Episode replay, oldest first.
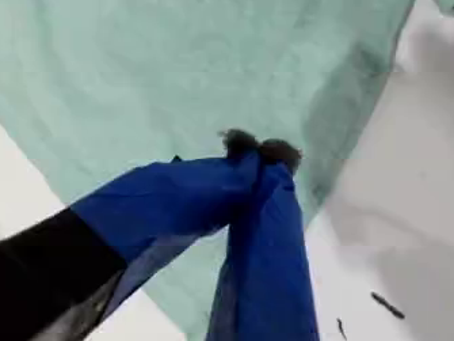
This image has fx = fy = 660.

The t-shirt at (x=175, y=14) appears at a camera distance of 0.317 m.
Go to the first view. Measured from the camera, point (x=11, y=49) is 0.399 m away.
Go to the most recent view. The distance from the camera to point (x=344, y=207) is 0.279 m.
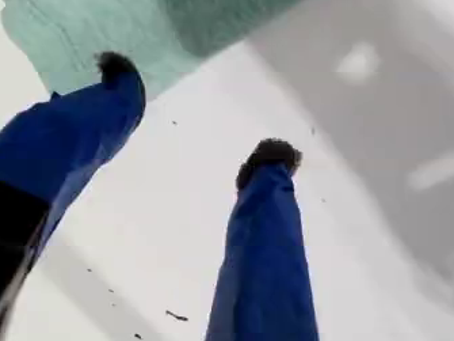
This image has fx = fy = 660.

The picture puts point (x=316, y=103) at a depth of 0.204 m.
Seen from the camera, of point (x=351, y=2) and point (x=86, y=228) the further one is point (x=86, y=228).
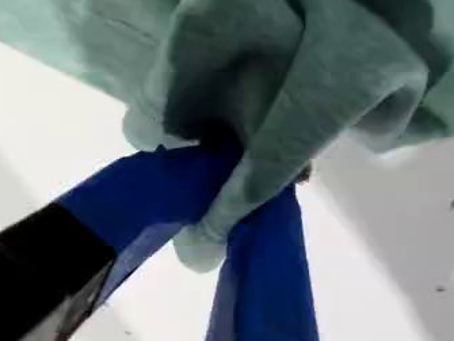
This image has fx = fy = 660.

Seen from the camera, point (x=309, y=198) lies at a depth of 0.178 m.
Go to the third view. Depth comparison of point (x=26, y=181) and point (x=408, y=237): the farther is point (x=26, y=181).
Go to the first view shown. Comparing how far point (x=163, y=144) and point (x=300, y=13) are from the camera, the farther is point (x=163, y=144).
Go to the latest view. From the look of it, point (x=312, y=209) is 0.180 m from the camera.
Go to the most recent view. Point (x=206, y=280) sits 0.217 m from the camera.
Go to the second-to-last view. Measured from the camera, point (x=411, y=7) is 0.177 m away.
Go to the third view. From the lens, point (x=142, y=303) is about 0.240 m away.
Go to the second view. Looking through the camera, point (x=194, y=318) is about 0.285 m away.
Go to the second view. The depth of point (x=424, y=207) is 0.208 m.
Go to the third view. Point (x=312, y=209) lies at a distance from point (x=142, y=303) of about 0.089 m.
